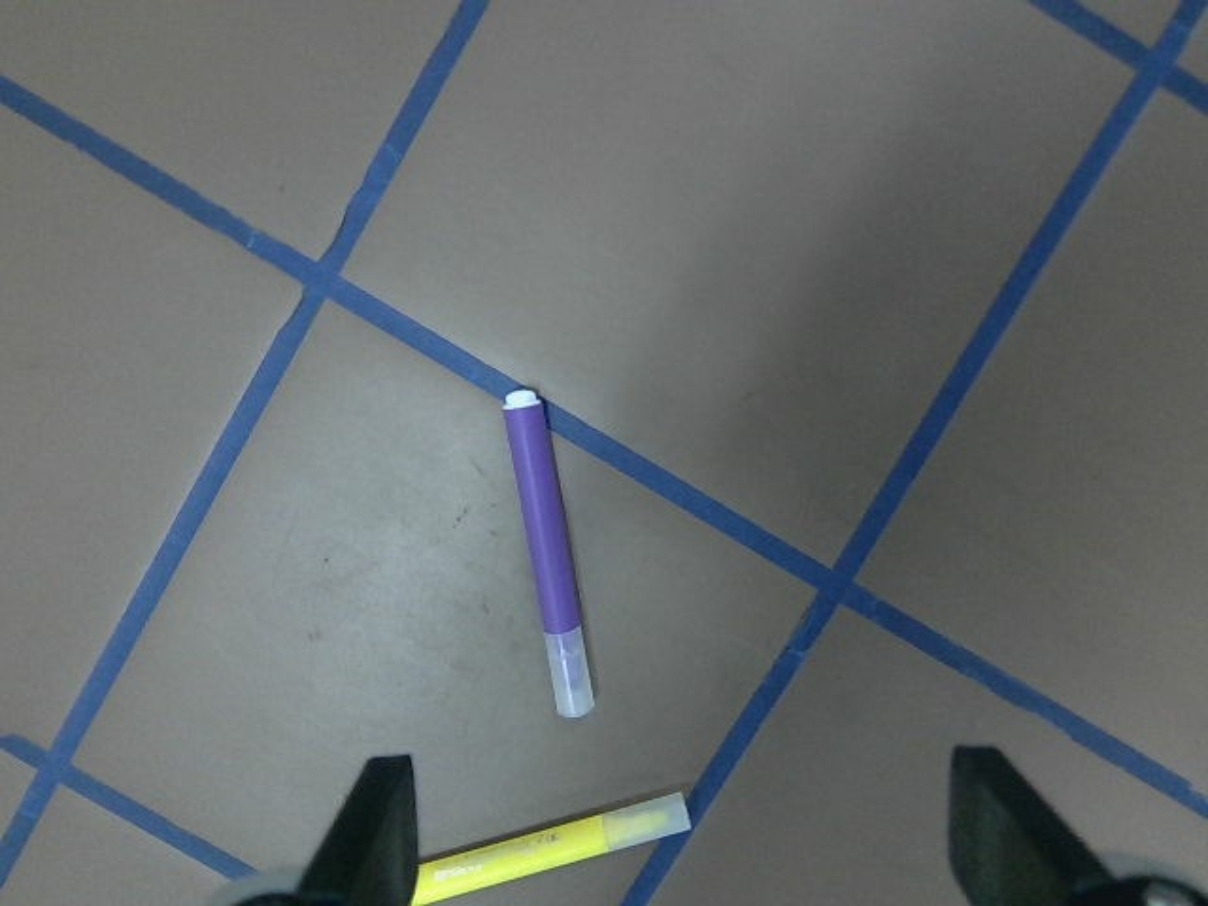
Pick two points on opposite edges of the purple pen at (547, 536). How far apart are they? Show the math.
Physical size: about 13.6 cm
Endpoints: (521, 389), (579, 716)
Size in pixels = sqrt((579 - 521)^2 + (716 - 389)^2) = 332 px
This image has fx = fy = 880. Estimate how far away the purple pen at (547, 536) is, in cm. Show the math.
Distance from the camera = focal length * physical size / size in pixels = 880 * 13.6 / 332 = 36.0 cm
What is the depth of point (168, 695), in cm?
36.7
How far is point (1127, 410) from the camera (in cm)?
35.3
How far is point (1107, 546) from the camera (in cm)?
35.9
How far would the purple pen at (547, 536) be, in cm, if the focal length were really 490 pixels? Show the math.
Distance from the camera = focal length * physical size / size in pixels = 490 * 13.6 / 332 = 20.1 cm
